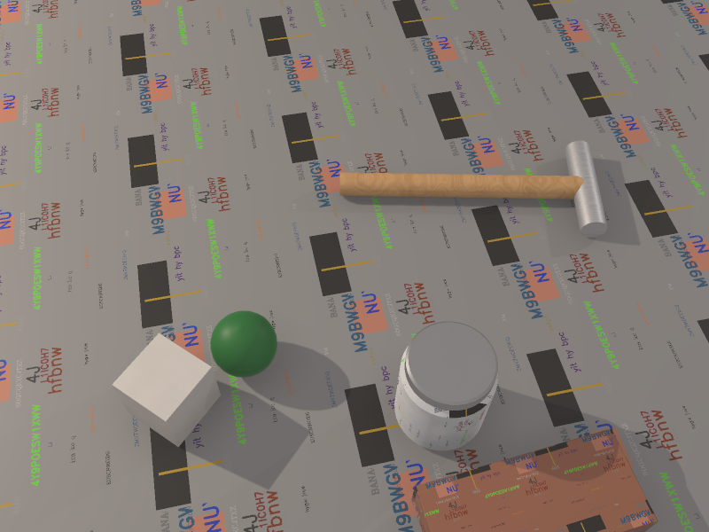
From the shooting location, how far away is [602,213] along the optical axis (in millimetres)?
779

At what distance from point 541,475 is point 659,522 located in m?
0.113

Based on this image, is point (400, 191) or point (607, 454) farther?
point (400, 191)

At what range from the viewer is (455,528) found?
0.590m

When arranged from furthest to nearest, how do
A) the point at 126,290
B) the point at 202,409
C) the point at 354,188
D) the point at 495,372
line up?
the point at 354,188 > the point at 126,290 > the point at 202,409 > the point at 495,372

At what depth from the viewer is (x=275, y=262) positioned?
768 millimetres

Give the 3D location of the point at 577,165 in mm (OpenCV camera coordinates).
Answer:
(237, -107, 814)

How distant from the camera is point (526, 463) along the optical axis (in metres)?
0.620

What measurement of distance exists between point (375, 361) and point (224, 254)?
7.54 inches

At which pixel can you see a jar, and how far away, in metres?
[445,385], 0.589 metres

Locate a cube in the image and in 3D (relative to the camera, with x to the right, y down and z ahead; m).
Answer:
[167,389], at (-0.153, 0.101, 0.627)

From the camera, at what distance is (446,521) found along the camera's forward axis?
59.3cm

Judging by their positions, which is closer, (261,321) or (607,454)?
(607,454)

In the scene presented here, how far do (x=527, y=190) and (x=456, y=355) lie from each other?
266 millimetres

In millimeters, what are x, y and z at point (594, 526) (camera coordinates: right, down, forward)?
(186, 202, 593)

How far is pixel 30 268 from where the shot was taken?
759 millimetres

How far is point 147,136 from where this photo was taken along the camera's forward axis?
85.7cm

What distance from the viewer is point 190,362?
64.1 cm

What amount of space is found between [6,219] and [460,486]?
20.85 inches
